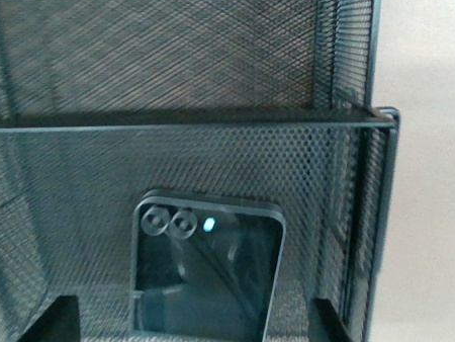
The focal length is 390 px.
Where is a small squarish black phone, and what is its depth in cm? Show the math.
Pixel: (206, 270)
Endpoints: (132, 259), (276, 276)
Span in pixels = sqrt((276 - 132)**2 + (276 - 259)**2) = 145 px
Physical span ~ 7.2 cm
Depth = focal length * physical span / span in pixels = 390 * 7.2 / 145 = 19.4 cm
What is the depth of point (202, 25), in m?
0.29
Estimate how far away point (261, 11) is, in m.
0.28
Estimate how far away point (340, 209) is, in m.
0.21
